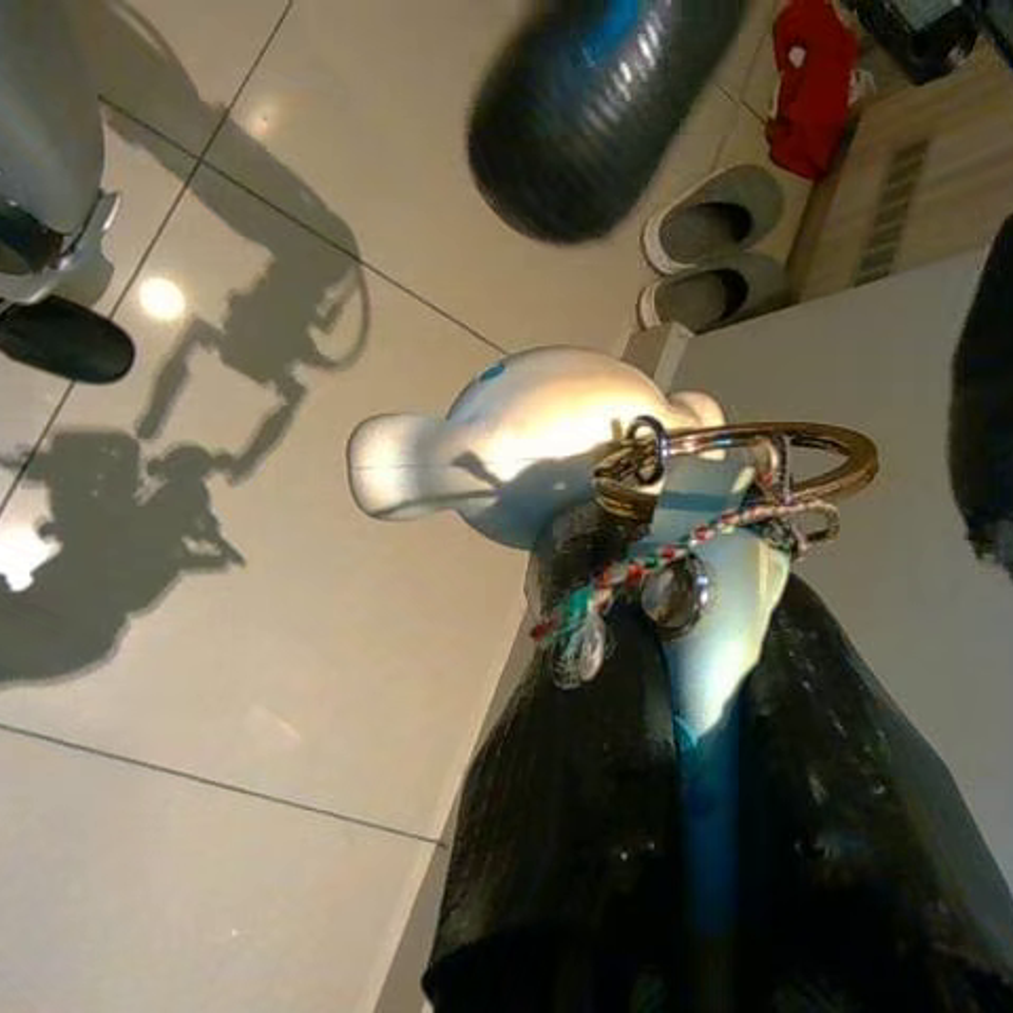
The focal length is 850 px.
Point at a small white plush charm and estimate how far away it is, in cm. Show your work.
Pixel: (511, 454)
Edge pixels: (374, 516), (658, 390)
Apparent span = √((658 − 374)² + (516 − 390)²) = 311 px
True span ≈ 4.0 cm
Distance from the camera = focal length × true span / apparent span = 850 × 4.0 / 311 = 10.9 cm
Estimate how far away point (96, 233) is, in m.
0.50
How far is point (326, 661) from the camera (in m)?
0.80
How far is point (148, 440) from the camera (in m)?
0.72
